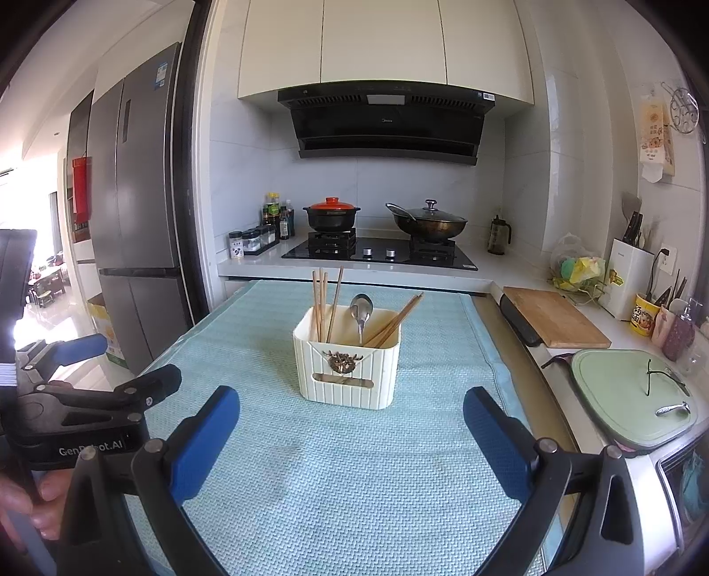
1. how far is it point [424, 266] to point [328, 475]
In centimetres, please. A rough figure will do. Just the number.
80
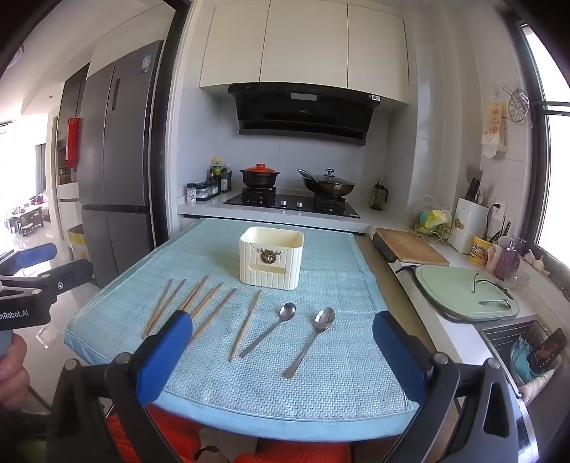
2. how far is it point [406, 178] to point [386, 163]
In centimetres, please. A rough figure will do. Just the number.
37
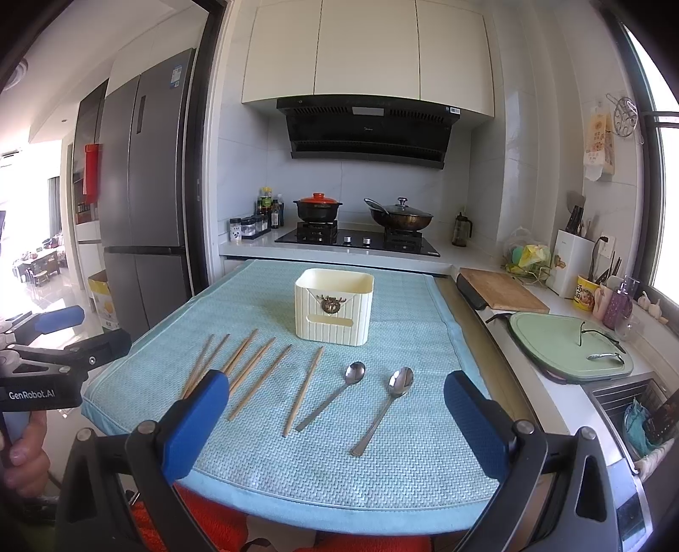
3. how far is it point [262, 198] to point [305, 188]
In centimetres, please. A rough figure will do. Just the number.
27
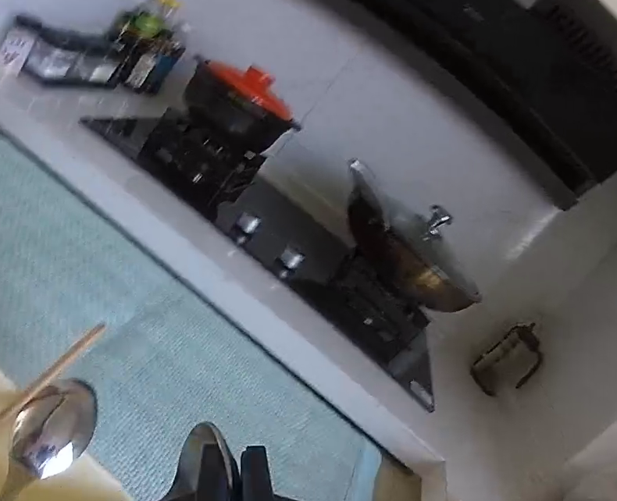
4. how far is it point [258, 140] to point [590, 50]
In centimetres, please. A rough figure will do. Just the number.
66
